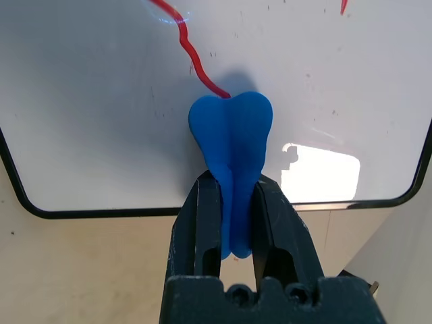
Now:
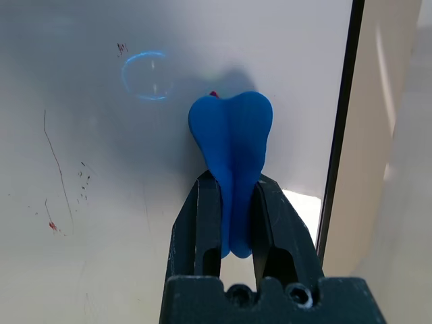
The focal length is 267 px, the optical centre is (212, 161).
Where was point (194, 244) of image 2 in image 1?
on the gripper
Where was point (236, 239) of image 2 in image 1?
on the gripper
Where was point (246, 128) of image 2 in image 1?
moved
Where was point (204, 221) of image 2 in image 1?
on the gripper
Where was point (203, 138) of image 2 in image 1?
moved
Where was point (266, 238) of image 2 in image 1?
on the gripper
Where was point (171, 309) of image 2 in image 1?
on the gripper
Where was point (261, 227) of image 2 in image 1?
on the gripper
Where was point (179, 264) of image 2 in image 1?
on the gripper
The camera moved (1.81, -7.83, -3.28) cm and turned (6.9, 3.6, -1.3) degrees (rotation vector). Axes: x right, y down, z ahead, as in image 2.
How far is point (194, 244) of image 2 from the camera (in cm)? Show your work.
In image 1: it moves with the camera, so can't triangulate
Estimated depth ≈ 8.1 cm
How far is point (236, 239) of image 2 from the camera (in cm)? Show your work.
In image 1: it moves with the camera, so can't triangulate
Estimated depth ≈ 11.4 cm
